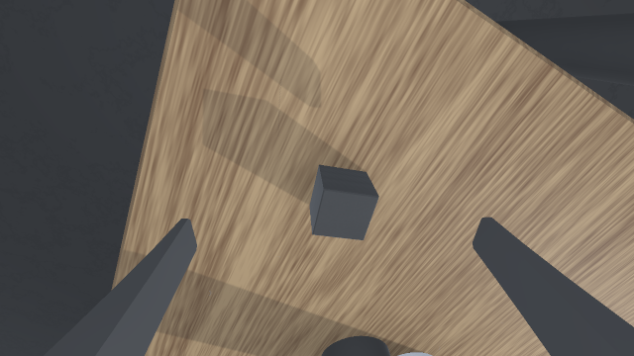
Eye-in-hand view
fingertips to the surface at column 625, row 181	151 millimeters
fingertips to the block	right: 2 millimeters; up: 8 millimeters; forward: 6 millimeters
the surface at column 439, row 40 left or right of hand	right
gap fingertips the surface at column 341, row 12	76 millimeters
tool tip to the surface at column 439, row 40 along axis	31 millimeters
